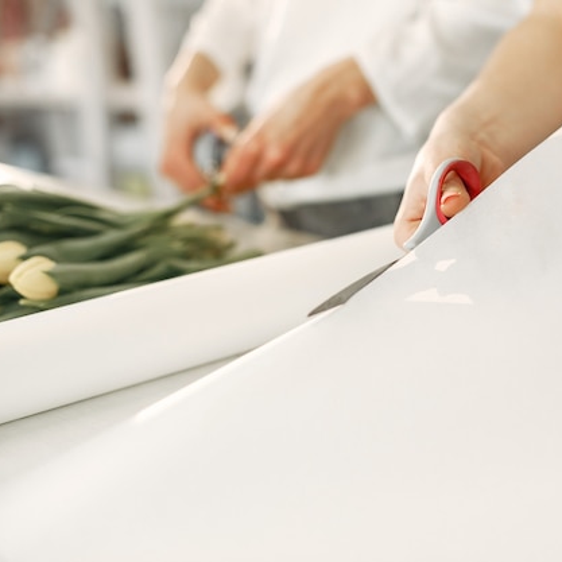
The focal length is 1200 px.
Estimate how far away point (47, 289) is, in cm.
114.6
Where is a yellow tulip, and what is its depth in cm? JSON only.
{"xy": [0, 260], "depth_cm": 115.0}
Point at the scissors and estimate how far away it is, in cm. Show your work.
Pixel: (425, 224)
Opposite edges: (310, 316), (473, 165)
Apparent span = √((473 - 310)² + (316 - 165)²) = 222 px
True span ≈ 18.8 cm
Distance = focal length × true span / apparent span = 1200 × 18.8 / 222 = 101.6 cm
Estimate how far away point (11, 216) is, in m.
1.191
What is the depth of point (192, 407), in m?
0.958
